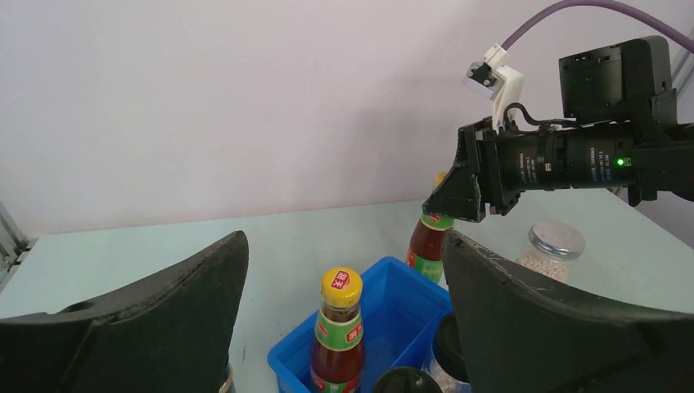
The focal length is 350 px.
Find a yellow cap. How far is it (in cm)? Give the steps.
Location: (340, 282)
Edges: (321, 287), (362, 287)
Size in pixels = 362 - 321 = 41 px
Physical size ≈ 3.2 cm
Depth = focal length · physical size / size in pixels = 350 · 3.2 / 41 = 27.3 cm
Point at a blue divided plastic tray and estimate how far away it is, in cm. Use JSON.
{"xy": [406, 303], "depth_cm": 45.4}
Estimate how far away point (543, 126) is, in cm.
33.4
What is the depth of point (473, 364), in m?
0.112
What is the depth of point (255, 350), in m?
0.429
